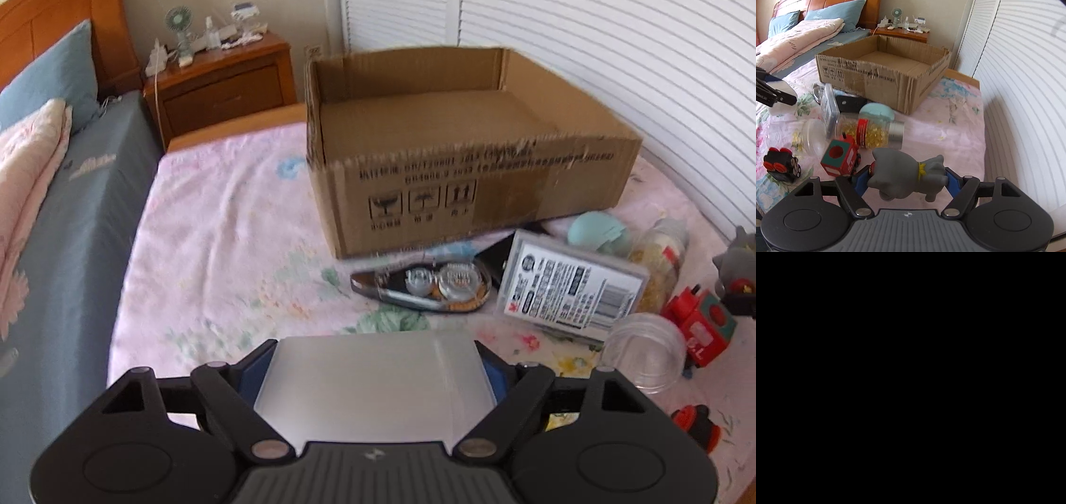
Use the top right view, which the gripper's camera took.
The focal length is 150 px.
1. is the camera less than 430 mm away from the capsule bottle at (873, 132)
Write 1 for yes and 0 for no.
1
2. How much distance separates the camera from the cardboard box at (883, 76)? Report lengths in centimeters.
It's 23.0 cm away.
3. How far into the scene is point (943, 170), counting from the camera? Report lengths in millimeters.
It's roughly 116 mm from the lens.
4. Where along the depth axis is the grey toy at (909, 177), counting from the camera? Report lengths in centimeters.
The grey toy at (909, 177) sits about 11.0 cm away.
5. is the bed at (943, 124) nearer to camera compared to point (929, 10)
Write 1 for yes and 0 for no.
1
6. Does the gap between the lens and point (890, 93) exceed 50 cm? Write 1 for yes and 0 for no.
0
